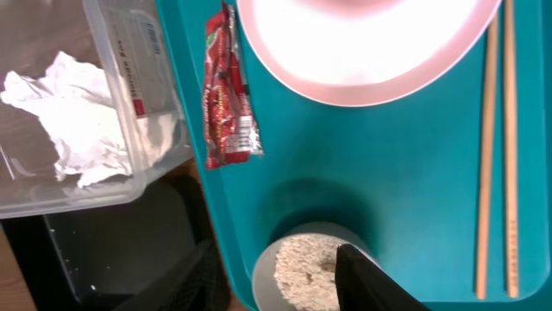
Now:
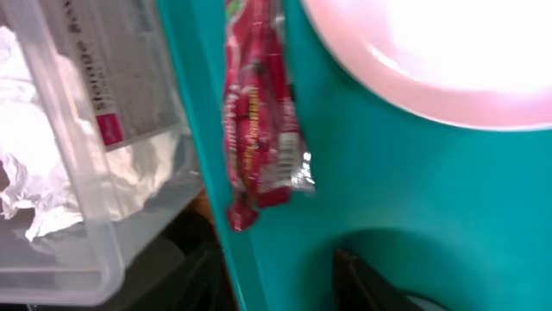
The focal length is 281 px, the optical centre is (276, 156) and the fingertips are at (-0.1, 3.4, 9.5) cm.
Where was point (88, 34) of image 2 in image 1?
[128, 57]
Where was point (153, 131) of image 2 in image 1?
[161, 112]
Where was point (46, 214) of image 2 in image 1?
[90, 171]
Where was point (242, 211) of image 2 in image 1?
[214, 159]
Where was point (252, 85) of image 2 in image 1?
[219, 84]
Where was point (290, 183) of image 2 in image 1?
[248, 149]
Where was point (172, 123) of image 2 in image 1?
[172, 109]
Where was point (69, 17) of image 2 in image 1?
[119, 49]
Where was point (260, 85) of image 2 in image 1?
[223, 84]
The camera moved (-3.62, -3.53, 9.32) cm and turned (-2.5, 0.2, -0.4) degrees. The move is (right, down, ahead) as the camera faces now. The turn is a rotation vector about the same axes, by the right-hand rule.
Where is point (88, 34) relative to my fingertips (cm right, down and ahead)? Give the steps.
Match in image 1: (128, 57)
Lens distortion: small
Corrected for the turn = (128, 57) rotated by (2.5, -0.2, 0.4) degrees = (125, 42)
Disparity in x = 125 - 88 = 37 px
Pixels from centre = 125 - 276 = -151 px
Depth = (focal length * move right - pixels from centre * move ahead) / disparity = (281 * (-3.62) - (-151) * 9.32) / 37 = (-1017.22 - (-1407.32)) / 37 = 390.1 / 37 = 10.5 cm
Right of the camera = (x - centre x) * depth / focal length = (88 - 276) * 10.5 / 281 = -7.0 cm
Down from the camera = (y - centre y) * depth / focal length = (34 - 156) * 10.5 / 281 = -4.6 cm
Offset = (right, down, depth) - fingertips = (-7.0, -4.6, 10.5) - (-0.1, 3.4, 9.5) = (-6.9, -8.0, 1.0) cm
Between the fingers? no
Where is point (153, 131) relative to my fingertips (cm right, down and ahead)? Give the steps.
Match in image 1: (161, 112)
Lens distortion: small
Corrected for the turn = (161, 112) rotated by (2.5, -0.2, 0.4) degrees = (159, 98)
Disparity in y = 98 - 131 = -33 px
Pixels from centre = 98 - 156 = -58 px
Depth = (focal length * move down - pixels from centre * move ahead) / disparity = (281 * (-3.53) - (-58) * 9.32) / (-33) = (-991.93 - (-540.56)) / (-33) = -451.37 / (-33) = 13.7 cm
Right of the camera = (x - centre x) * depth / focal length = (153 - 276) * 13.7 / 281 = -6.0 cm
Down from the camera = (y - centre y) * depth / focal length = (131 - 156) * 13.7 / 281 = -1.2 cm
Offset = (right, down, depth) - fingertips = (-6.0, -1.2, 13.7) - (-0.1, 3.4, 9.5) = (-5.9, -4.6, 4.2) cm
Between the fingers? no
